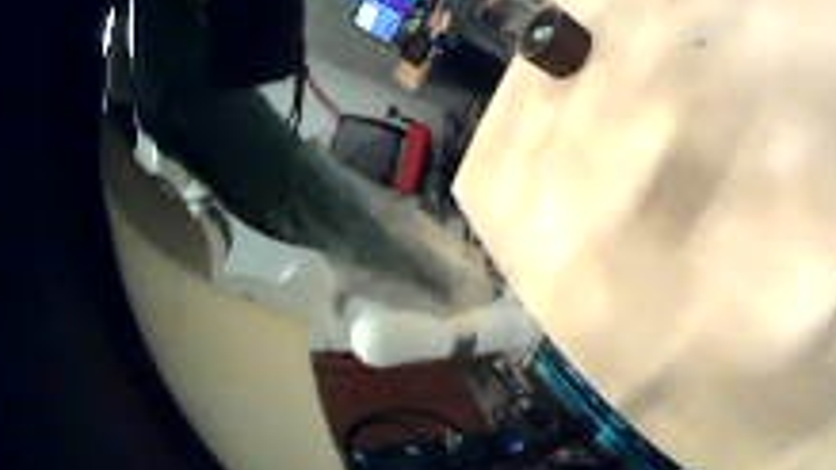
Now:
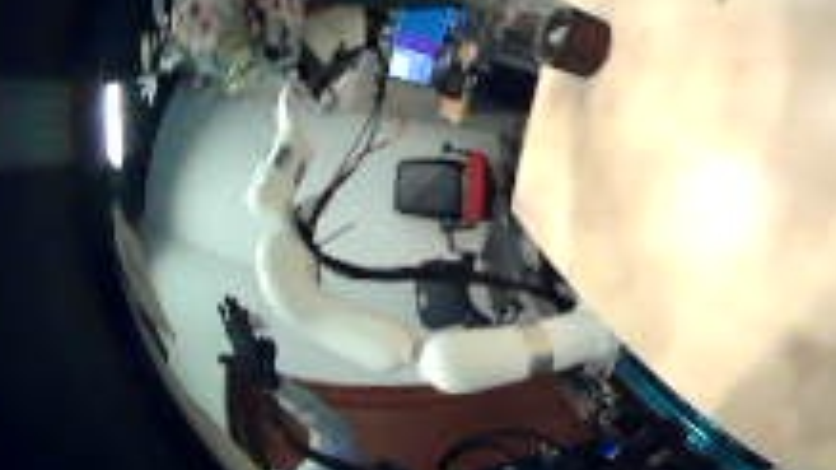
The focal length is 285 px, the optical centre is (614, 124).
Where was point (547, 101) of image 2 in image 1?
[513, 91]
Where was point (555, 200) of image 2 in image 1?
[500, 189]
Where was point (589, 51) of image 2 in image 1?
[568, 56]
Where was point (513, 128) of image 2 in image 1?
[464, 107]
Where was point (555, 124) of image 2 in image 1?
[516, 116]
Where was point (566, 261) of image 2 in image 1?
[500, 251]
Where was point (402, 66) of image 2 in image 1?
[369, 18]
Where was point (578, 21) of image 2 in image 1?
[565, 25]
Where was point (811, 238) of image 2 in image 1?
[734, 267]
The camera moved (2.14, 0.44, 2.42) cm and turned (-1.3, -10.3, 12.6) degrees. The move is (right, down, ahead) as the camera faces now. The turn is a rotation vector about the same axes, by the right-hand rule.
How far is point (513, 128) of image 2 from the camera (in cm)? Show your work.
In image 1: (464, 107)
Lens distortion: too large to triangulate
Depth by eye ~ 253.2 cm
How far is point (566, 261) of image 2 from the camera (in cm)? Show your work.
In image 1: (500, 251)
Lens distortion: too large to triangulate
Depth by eye ~ 50.4 cm
